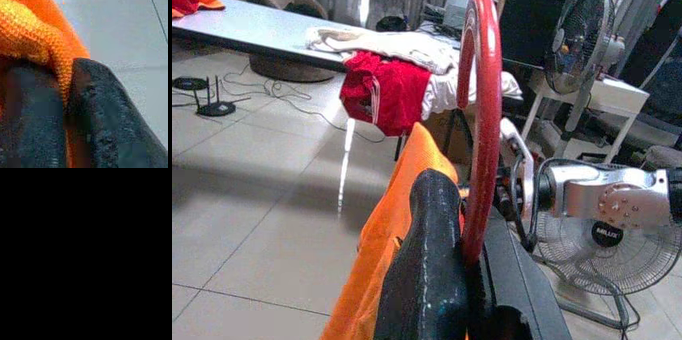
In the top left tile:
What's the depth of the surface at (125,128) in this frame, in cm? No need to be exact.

7

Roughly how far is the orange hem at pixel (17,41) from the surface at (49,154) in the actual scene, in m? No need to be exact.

0.03

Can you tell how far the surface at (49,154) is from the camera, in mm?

58

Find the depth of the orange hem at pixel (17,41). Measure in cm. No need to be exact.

8

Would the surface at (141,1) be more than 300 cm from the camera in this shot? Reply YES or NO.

NO.

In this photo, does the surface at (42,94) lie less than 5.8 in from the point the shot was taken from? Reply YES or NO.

YES.

